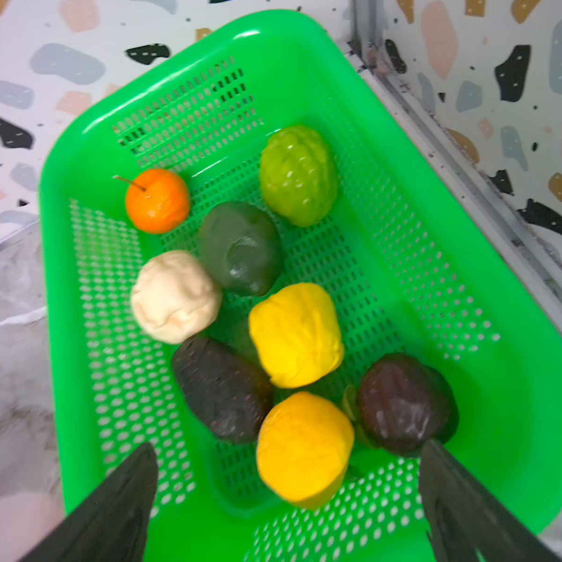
(1) Give your best guess for how wide the orange-yellow fruit at (303,467) is. Round it. Tell me briefly.
Solution: Roughly 0.06 metres.
(2) How far is the green perforated basket at (503,341) located from the orange-yellow fruit at (303,467)? Round it. Tell me briefly.
Solution: It's about 0.13 metres.
